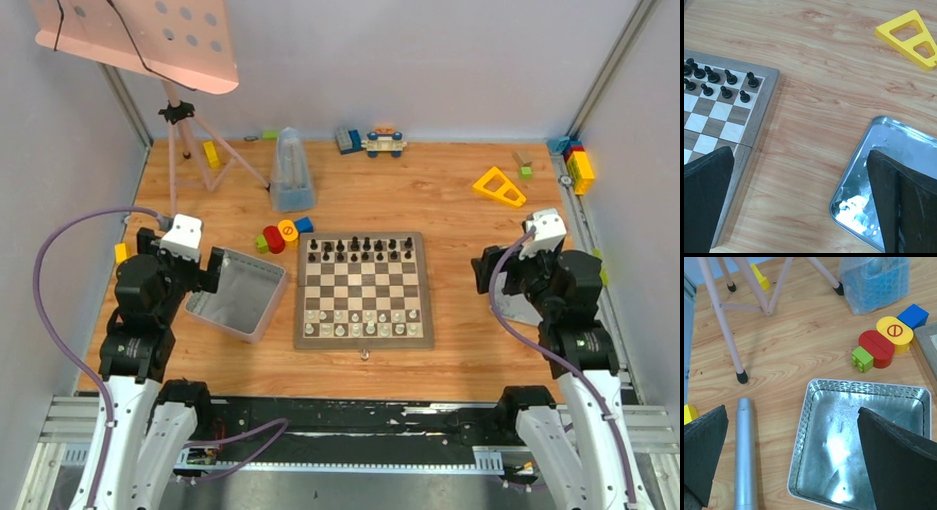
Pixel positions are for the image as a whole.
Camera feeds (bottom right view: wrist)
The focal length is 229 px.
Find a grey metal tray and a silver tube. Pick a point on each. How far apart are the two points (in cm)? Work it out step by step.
Grey metal tray: pixel (841, 436), depth: about 35.4 cm
Silver tube: pixel (745, 452), depth: about 35.5 cm
Difference in the image plane: about 15.1 cm
Depth difference = 35.5 - 35.4 = 0.1 cm
Straight-line distance = sqrt(difference in the image plane^2 + depth difference^2) = sqrt(15.1^2 + 0.1^2) = 15.1 cm
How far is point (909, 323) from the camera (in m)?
0.37
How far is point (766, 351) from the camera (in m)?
0.46
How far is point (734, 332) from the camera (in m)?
0.51
